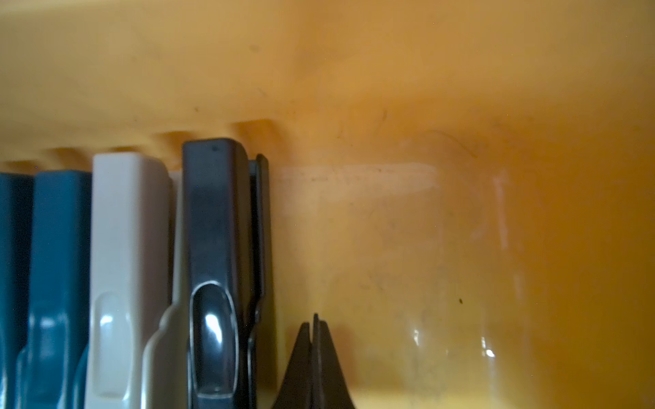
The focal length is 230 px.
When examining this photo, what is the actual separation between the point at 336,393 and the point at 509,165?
0.358ft

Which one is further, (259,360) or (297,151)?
(297,151)

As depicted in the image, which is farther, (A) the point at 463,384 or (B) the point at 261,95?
(A) the point at 463,384

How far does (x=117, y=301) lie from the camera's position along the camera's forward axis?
0.288 feet

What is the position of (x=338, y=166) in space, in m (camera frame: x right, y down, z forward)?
(0.010, -0.017, 0.114)

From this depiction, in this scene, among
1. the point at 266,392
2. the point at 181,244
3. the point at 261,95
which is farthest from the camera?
the point at 181,244

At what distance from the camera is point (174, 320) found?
3.86 inches

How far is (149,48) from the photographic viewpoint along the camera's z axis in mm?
62

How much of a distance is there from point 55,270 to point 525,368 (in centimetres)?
20.2

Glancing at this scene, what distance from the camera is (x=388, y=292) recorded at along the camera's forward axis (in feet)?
0.363

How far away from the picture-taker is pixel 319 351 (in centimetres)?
7.5

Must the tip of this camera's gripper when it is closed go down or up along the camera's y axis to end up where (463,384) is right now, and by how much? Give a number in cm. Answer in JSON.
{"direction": "down", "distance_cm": 2.6}

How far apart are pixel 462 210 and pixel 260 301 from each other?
0.098 m

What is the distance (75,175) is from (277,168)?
0.081m

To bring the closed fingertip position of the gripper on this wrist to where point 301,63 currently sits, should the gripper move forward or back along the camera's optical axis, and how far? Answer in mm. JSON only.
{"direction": "back", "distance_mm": 26}

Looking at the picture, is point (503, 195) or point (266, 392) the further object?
point (503, 195)

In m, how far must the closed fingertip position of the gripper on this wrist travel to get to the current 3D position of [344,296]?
0.022

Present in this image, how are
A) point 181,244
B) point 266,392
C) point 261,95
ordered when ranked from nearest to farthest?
point 266,392
point 261,95
point 181,244

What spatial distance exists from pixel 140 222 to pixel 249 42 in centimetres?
7.5

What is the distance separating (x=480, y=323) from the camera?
105mm

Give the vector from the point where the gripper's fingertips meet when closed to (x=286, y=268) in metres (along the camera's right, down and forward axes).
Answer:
(-0.021, -0.021, 0.021)

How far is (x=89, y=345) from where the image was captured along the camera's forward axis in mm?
91

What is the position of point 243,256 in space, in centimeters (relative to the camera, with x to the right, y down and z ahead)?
(-2.7, 1.7, 8.2)

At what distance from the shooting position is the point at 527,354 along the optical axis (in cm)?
10.1

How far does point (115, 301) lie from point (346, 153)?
0.365 feet

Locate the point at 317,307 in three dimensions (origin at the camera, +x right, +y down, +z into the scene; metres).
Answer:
(-0.001, 0.048, 0.114)

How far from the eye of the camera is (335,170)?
114 mm
